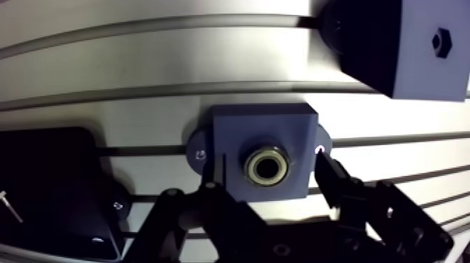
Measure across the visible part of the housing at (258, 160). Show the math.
True span ~ 7.8 cm
Endpoints: (258, 103), (259, 201)
Apparent span = sqrt((259 - 258)**2 + (201 - 103)**2) = 98 px
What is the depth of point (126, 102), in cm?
19.9
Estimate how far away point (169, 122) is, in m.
0.207
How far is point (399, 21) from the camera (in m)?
0.113
